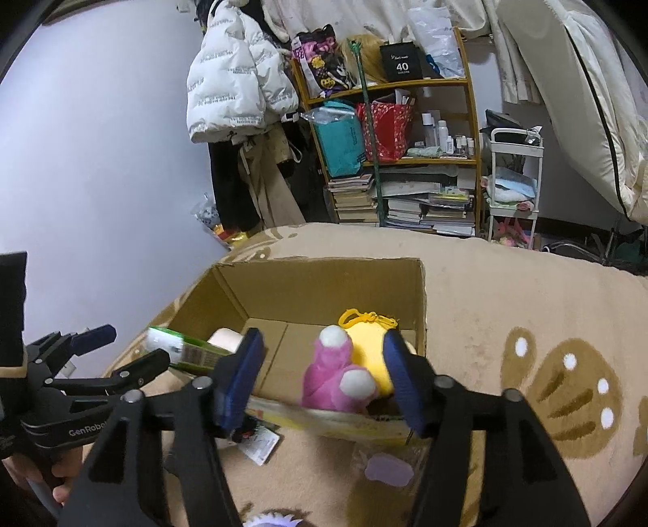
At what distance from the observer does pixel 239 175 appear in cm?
102.1

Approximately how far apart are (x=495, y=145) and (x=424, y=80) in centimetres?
35.8

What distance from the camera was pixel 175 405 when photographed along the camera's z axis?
0.199 feet

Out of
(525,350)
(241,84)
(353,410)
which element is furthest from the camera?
(241,84)

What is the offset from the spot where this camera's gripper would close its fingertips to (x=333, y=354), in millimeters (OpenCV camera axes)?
(6, 21, 32)

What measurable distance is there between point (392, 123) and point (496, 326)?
33.54 inches

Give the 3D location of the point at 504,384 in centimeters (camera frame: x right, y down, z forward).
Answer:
(19.3, 12.2, 19.1)

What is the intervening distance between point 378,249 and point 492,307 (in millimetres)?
229

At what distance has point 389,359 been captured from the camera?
104 millimetres

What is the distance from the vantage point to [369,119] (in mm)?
825

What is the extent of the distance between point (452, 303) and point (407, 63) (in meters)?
0.887

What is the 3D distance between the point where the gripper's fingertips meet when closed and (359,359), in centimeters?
9.6

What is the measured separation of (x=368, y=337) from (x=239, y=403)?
16.4cm

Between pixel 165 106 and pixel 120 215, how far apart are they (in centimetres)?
59.0

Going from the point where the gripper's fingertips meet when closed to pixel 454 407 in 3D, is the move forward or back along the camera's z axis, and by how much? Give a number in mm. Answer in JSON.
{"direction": "back", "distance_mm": 70}

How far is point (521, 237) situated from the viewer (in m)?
0.870

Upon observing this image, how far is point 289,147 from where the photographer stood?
3.530ft

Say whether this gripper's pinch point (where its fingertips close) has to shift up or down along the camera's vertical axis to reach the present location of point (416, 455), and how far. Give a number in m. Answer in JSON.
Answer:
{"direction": "down", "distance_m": 0.118}

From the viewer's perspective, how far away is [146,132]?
2.754ft

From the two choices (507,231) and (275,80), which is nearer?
(275,80)

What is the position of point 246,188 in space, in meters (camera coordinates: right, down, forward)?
(-0.352, -0.371, 1.076)

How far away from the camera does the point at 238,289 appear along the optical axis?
0.314 metres

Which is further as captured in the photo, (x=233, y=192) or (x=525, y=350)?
(x=233, y=192)

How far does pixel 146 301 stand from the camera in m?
1.013

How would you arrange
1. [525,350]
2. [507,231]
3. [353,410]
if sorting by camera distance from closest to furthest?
[353,410], [525,350], [507,231]

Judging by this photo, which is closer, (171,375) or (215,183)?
(171,375)

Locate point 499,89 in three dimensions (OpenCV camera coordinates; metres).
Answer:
(0.788, -0.798, 0.677)
